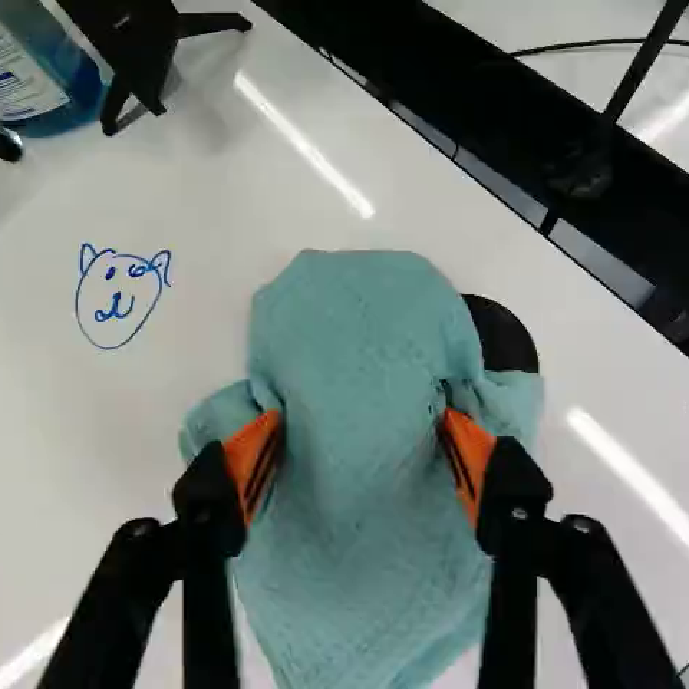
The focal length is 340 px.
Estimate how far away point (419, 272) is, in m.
0.200
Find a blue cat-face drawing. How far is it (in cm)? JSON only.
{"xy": [119, 300], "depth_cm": 25.4}
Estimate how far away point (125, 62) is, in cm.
19.9
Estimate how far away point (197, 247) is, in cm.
25.4
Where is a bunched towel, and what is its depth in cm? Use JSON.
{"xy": [362, 338], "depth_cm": 18.3}
